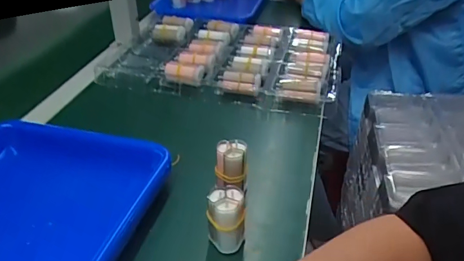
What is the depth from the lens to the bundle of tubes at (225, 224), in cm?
42.0
